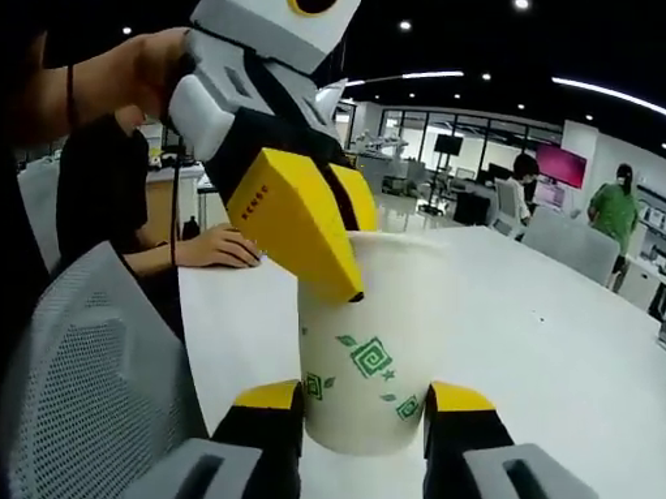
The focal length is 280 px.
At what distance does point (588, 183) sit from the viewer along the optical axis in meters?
2.820

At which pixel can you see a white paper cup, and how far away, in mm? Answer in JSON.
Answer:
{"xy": [368, 335], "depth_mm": 84}

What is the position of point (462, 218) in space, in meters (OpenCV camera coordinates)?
(1.893, -0.465, 3.728)

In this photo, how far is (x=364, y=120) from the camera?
4.956m

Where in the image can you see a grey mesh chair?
(74, 374)

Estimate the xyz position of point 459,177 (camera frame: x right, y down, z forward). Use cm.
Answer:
(219.7, -127.0, 435.3)

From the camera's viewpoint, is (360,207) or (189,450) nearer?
(189,450)

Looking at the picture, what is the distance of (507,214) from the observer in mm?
1888

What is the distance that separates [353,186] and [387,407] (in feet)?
0.279

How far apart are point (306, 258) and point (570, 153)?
10.427 ft

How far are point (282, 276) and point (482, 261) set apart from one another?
1.879 feet

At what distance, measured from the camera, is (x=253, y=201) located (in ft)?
0.255

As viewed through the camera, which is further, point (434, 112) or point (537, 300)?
point (434, 112)

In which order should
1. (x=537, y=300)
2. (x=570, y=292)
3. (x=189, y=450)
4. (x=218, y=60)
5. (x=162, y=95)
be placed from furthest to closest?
(x=570, y=292) > (x=537, y=300) > (x=162, y=95) > (x=218, y=60) > (x=189, y=450)

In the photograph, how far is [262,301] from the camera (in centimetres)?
41.5

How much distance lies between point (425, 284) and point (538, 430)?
32.2 cm

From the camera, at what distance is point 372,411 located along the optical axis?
0.087 m

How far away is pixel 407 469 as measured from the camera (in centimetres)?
18.6

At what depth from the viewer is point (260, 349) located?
0.319 metres
